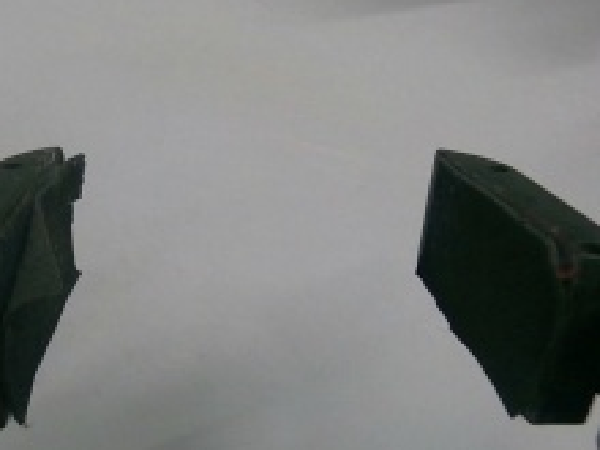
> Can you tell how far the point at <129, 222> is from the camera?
About 6.6 in
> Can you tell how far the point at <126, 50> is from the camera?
About 8.8 in
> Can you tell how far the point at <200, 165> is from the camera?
About 7.5 in
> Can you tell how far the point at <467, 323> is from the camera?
About 3.9 in
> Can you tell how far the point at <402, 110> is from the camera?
About 9.3 in
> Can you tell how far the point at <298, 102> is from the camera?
About 8.8 in
